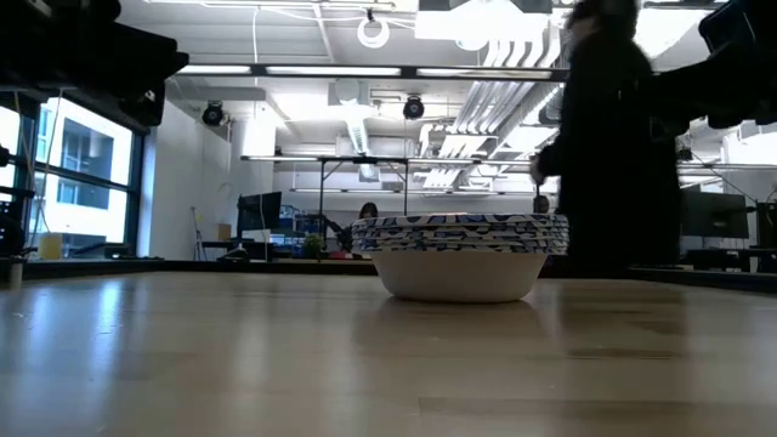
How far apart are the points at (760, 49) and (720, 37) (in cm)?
4.5
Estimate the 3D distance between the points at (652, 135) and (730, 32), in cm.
11.8
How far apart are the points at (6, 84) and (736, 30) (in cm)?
67.9
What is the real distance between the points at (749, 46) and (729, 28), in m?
0.031
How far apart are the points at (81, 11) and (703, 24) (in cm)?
57.2
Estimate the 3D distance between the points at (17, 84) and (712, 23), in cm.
66.4
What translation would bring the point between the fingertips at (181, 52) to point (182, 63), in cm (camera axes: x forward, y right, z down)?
0.7, -0.2, 0.8
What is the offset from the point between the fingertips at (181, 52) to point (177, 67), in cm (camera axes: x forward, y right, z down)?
0.9, -0.8, 1.0
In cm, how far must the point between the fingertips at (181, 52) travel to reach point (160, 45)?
1.8
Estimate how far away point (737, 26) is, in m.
0.359
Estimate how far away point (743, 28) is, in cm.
35.5
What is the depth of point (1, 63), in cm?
35.3
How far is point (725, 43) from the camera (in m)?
0.376
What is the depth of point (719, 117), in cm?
38.3
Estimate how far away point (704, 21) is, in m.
0.387
